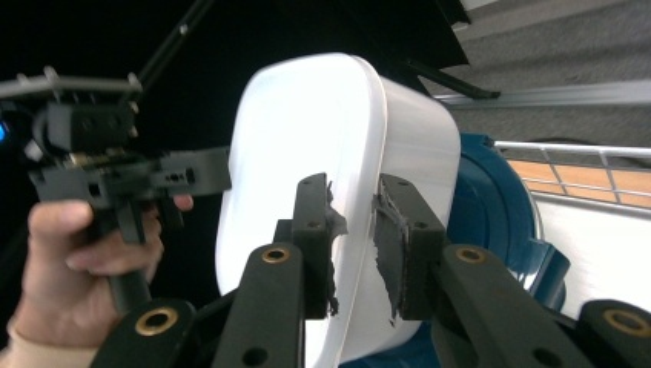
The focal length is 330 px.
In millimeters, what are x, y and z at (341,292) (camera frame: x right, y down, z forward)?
(5, 35, 109)

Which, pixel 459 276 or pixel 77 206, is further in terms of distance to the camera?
pixel 77 206

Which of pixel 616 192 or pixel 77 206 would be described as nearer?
pixel 77 206

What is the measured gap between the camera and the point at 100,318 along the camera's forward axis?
242mm

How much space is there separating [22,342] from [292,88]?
274 mm

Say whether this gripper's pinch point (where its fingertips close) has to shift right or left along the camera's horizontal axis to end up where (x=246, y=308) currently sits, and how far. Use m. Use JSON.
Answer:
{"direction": "left", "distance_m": 0.022}

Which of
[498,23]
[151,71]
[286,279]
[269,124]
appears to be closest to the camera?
[286,279]

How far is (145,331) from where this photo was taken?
5.2 cm

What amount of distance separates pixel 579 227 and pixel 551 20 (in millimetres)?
1446

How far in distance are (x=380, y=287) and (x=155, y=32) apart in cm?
105.6

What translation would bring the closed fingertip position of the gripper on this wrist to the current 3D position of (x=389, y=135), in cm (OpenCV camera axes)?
(1.3, -2.3, 0.2)

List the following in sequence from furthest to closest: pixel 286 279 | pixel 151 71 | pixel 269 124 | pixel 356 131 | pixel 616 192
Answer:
pixel 151 71 → pixel 616 192 → pixel 269 124 → pixel 356 131 → pixel 286 279

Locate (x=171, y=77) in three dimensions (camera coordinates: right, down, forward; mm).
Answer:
(-474, -328, 1026)

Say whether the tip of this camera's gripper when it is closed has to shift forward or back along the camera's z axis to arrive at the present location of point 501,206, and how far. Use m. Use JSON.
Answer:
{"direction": "forward", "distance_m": 0.051}

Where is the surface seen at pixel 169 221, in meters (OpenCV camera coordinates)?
(-0.111, 0.027, 0.238)

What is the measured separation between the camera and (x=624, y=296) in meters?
0.307

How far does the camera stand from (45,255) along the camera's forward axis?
20.7cm

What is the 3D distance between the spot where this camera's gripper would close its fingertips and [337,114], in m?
0.035

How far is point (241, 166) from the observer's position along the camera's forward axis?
20.2 centimetres

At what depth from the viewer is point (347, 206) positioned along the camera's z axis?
10.6 cm

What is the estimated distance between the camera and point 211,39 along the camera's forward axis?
1.071 metres

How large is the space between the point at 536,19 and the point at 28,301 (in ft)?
6.116

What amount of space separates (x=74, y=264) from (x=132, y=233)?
55 mm

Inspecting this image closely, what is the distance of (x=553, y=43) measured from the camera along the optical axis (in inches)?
52.57

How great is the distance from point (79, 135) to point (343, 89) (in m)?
0.195

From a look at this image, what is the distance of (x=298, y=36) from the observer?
1263 mm

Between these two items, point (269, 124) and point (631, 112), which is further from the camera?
point (631, 112)
